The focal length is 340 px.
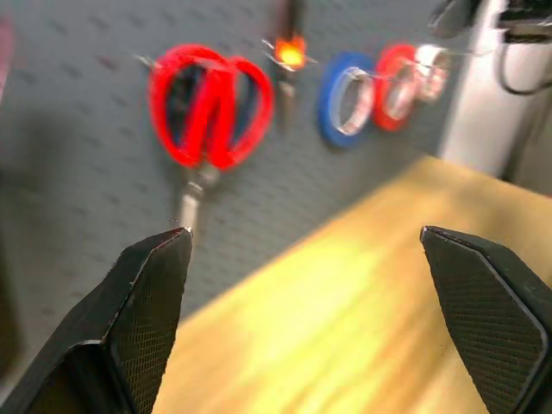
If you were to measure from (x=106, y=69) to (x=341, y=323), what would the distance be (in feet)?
1.111

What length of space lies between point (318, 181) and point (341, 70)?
15.1cm

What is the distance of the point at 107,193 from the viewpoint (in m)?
0.268

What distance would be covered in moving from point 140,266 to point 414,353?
37.1cm

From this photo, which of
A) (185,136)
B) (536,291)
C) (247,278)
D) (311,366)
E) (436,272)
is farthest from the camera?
(247,278)

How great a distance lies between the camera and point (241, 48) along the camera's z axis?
0.292 metres

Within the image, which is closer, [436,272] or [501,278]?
[501,278]

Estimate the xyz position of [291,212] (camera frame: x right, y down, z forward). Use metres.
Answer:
(0.022, 0.006, 0.471)

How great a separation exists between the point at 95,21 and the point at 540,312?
266 mm

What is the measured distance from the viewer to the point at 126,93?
0.801 feet

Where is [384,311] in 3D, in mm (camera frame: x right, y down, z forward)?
(130, 124, 405)

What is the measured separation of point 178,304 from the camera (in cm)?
9.2

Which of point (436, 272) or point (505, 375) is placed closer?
point (505, 375)

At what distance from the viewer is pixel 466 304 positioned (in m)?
0.081

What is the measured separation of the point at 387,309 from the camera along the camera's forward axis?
1.341ft

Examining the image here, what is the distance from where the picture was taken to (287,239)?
48.9cm

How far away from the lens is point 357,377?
34.1 centimetres
